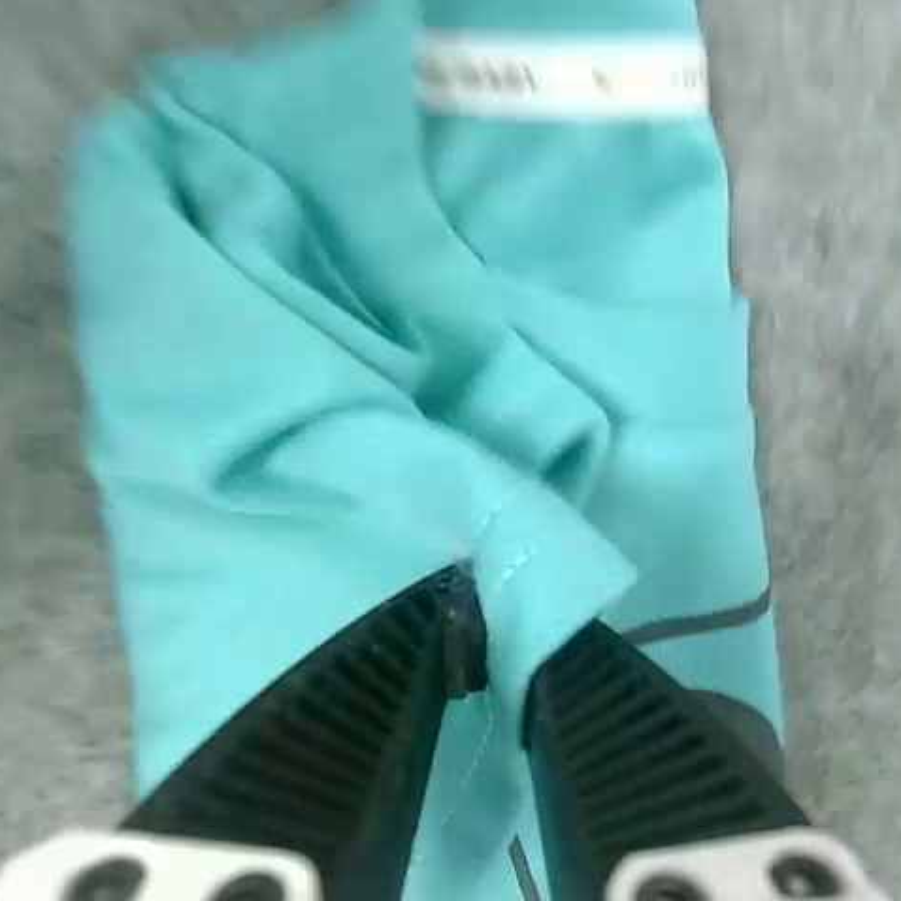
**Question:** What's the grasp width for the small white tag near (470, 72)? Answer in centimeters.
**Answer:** 1.1 centimeters

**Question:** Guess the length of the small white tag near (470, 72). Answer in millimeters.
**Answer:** 47 millimeters

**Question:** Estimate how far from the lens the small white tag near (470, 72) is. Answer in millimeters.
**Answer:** 131 millimeters

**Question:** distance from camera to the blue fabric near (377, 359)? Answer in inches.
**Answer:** 5.3 inches

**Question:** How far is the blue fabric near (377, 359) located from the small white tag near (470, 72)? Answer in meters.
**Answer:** 0.046 meters

